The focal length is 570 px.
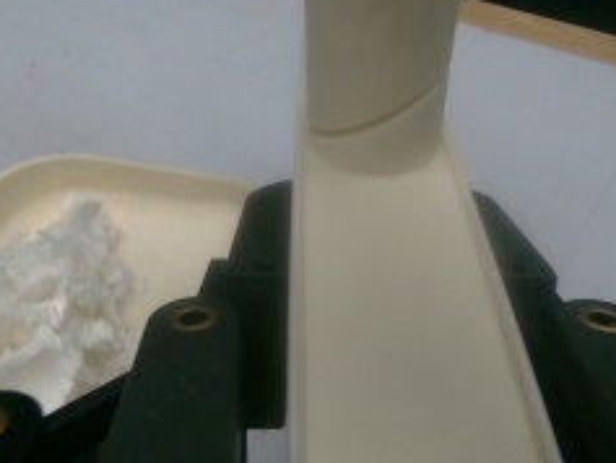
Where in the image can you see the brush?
[393, 292]

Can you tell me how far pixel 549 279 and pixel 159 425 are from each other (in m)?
0.056

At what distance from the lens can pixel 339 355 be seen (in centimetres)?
7.1

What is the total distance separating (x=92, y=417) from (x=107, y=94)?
28.8 cm

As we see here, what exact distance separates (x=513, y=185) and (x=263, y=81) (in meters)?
0.159

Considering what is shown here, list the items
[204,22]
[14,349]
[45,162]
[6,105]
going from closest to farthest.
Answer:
[14,349] < [45,162] < [6,105] < [204,22]

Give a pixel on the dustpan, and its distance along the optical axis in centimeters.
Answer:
(185, 219), 23.7 centimeters

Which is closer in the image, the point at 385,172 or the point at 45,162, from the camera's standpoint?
the point at 385,172

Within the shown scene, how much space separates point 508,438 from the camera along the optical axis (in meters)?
0.062

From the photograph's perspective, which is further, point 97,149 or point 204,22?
point 204,22

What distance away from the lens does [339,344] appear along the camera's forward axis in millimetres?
72

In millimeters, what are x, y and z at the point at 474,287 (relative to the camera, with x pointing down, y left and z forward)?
(8, -23, 78)

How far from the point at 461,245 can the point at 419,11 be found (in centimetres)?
3.5

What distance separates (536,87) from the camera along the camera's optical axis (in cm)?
33.2

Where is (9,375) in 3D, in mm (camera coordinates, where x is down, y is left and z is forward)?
(41, 85, 164)

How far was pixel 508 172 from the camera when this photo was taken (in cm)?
27.2

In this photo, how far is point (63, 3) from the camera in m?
0.424

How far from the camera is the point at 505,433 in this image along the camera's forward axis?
62mm

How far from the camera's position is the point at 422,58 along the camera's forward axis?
0.286 ft
